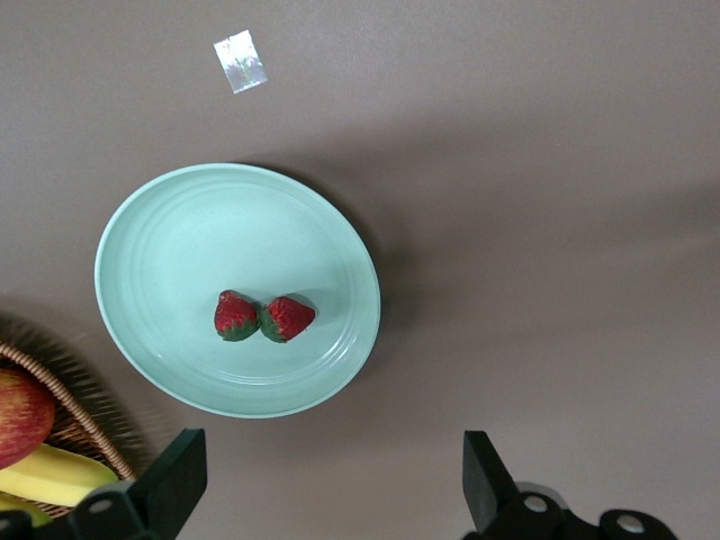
how wide is the plate, more than 0.1 m? (yes/no) Answer: yes
Could you estimate how far the plate is from the camera, in meters? Answer: 0.309
distance from camera to the banana, in meters? Answer: 0.344
